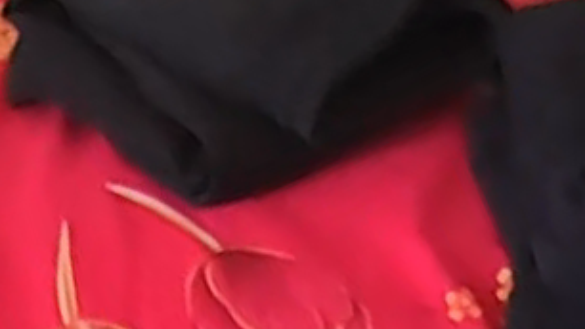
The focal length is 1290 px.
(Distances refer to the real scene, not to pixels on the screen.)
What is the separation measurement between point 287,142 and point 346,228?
67mm

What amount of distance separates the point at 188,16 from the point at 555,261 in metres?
0.313

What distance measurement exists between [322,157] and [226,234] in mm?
80

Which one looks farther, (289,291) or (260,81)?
(260,81)

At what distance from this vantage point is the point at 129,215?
2.599 ft

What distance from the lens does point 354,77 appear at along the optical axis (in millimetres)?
835

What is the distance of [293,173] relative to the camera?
811 mm

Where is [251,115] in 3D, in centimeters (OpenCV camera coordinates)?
(-2.6, -3.1, 81.4)

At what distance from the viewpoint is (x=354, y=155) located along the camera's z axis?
83.0 cm

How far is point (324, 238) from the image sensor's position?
2.565 ft

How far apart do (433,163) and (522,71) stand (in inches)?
3.28

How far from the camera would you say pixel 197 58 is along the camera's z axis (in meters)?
0.851

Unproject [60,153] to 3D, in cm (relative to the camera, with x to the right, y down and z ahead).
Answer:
(-15.0, -0.7, 83.4)

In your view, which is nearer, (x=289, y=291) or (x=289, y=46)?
(x=289, y=291)

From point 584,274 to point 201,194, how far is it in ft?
0.815

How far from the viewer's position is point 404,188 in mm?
827

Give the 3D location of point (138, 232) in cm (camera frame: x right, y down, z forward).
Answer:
(-9.3, 4.1, 78.0)

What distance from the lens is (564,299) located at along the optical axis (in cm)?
69.3

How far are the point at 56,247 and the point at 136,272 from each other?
0.053 m

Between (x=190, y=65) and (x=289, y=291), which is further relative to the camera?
(x=190, y=65)

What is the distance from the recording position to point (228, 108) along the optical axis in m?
0.821
